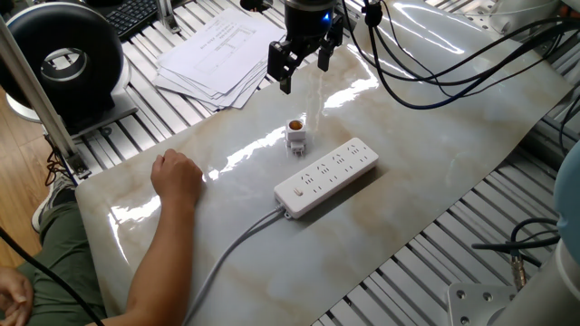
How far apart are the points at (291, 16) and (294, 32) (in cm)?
2.4
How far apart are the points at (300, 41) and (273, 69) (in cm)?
6.2
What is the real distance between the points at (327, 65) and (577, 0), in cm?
43.8
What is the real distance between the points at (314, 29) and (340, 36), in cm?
10.6
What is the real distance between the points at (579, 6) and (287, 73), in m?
0.413
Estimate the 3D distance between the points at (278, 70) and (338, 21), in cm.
13.3
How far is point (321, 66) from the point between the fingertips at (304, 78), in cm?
4.2
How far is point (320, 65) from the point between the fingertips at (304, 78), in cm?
4.3
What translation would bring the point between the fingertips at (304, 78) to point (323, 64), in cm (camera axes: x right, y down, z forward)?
3.3, -2.6, 1.0
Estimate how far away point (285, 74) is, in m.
0.685
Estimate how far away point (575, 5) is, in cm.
36.3
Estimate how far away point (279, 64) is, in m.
0.657
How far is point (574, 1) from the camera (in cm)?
35.8
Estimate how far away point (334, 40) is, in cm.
73.2
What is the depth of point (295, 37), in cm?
64.8
